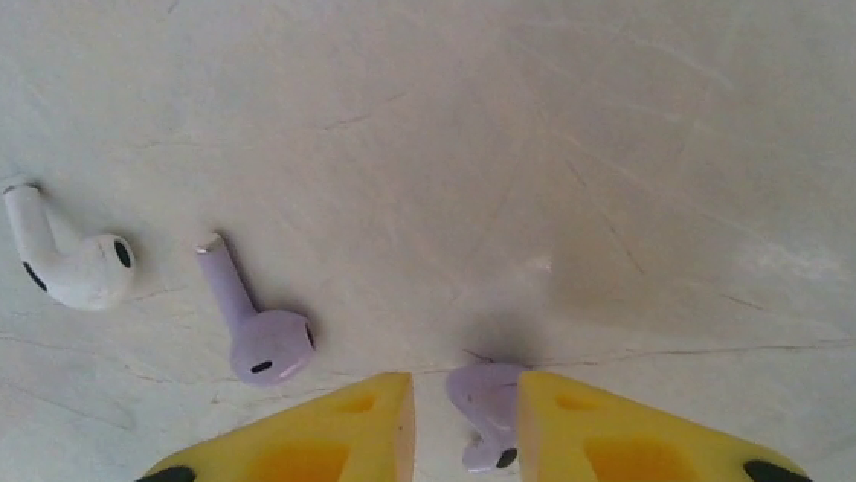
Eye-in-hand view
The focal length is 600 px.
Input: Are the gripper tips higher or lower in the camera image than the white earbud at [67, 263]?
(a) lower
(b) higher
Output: a
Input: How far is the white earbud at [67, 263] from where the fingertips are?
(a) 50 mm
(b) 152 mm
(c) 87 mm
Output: c
